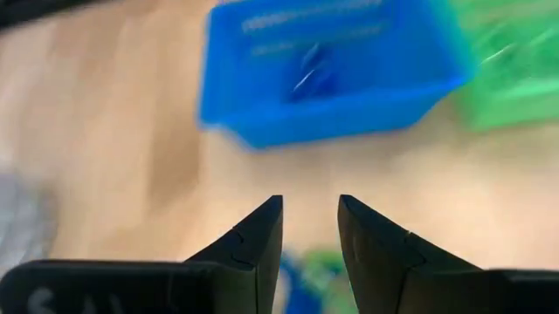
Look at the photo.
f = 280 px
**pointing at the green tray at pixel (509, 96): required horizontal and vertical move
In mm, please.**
Translate 107 mm to the right and 37 mm up.

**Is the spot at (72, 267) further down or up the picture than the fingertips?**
In the picture, the spot at (72, 267) appears further down.

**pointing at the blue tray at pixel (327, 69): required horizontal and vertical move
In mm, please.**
Translate 27 mm to the right and 46 mm up.

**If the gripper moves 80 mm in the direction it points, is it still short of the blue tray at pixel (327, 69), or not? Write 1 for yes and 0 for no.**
1

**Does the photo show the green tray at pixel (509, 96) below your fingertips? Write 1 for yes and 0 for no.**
0.

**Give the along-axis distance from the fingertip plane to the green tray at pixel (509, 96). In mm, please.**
Around 51 mm forward.

